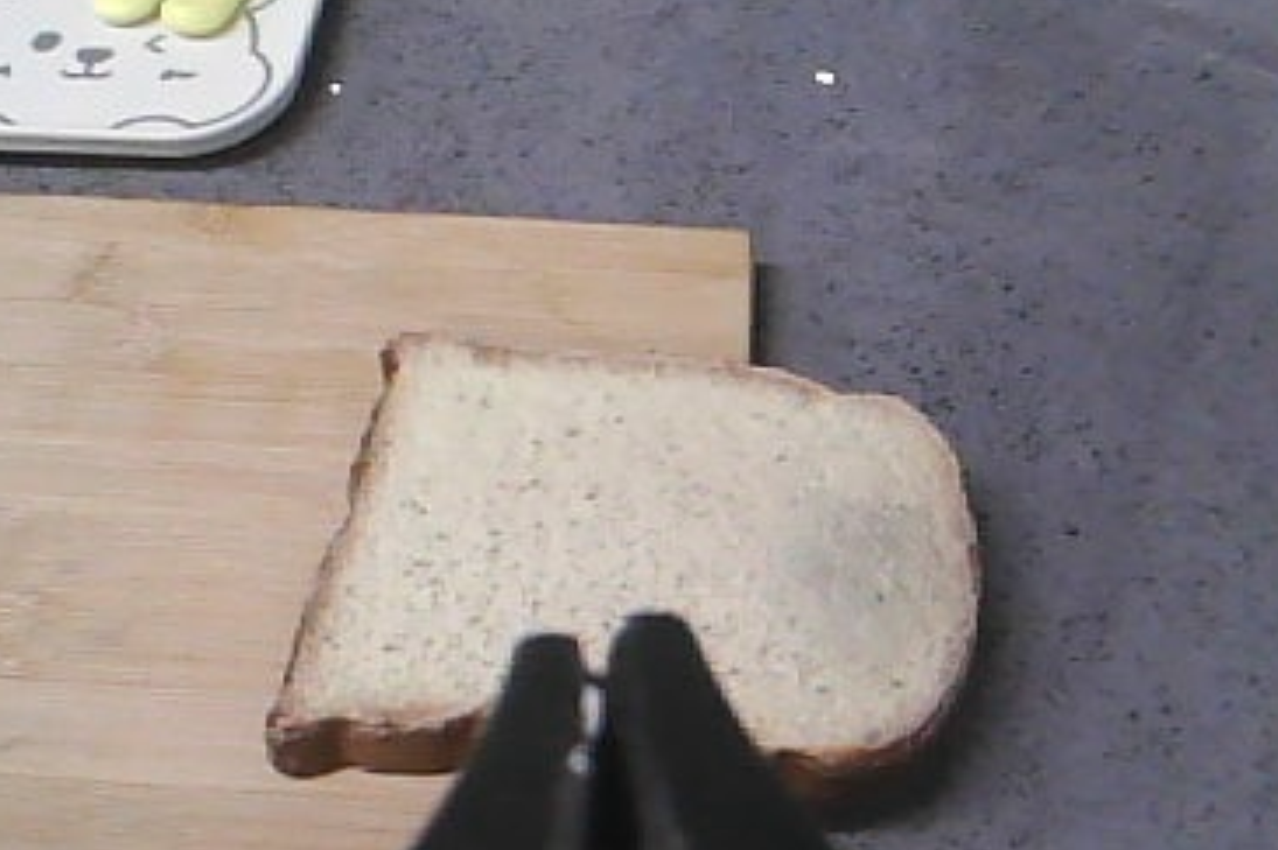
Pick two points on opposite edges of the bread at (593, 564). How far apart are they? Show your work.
Real size ≈ 13.5 cm
Edge pixels: (326, 555), (973, 577)
Apparent size = sqrt((973 - 326)^2 + (577 - 555)^2) = 647 px
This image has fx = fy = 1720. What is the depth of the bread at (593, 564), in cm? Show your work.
Depth = focal length * real size / apparent size = 1720 * 13.5 / 647 = 35.9 cm
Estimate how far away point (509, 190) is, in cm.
49.4
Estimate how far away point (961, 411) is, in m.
0.432
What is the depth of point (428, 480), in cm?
37.6
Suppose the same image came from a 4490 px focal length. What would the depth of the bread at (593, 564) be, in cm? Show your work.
Depth = focal length * real size / apparent size = 4490 * 13.5 / 647 = 93.7 cm
